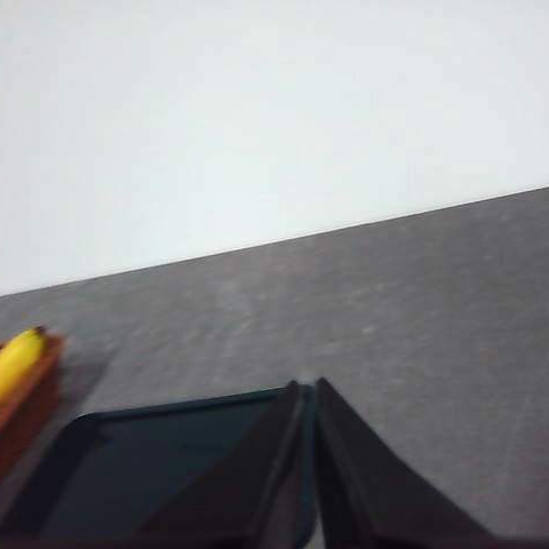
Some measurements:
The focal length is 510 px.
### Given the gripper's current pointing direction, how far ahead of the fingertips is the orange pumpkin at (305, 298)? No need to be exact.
Not in view

